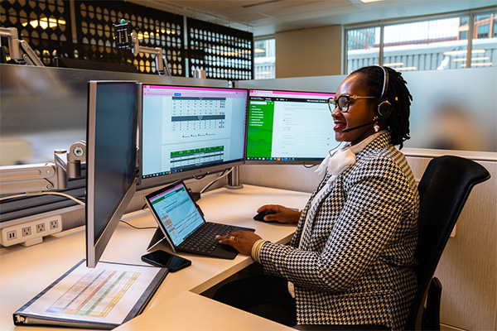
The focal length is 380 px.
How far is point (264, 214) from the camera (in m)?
1.537
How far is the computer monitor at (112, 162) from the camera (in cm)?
79.3
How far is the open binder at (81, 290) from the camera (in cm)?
85.9
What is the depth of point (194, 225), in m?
1.235
